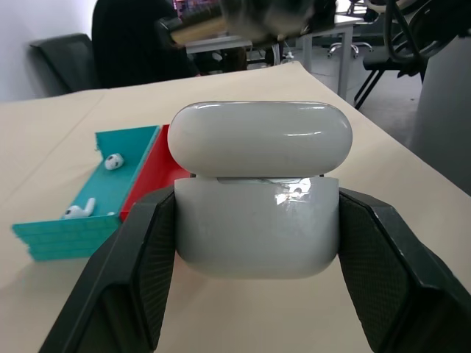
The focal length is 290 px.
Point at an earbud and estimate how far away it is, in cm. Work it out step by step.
Pixel: (74, 211)
Edges: (64, 217), (94, 205)
Apparent size = sqrt((94 - 64)^2 + (217 - 205)^2) = 32 px
Actual size ≈ 3.5 cm
Depth = focal length * actual size / apparent size = 290 * 3.5 / 32 = 31.7 cm
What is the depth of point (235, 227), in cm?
8.5
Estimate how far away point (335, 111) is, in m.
0.087
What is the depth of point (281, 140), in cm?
8.2
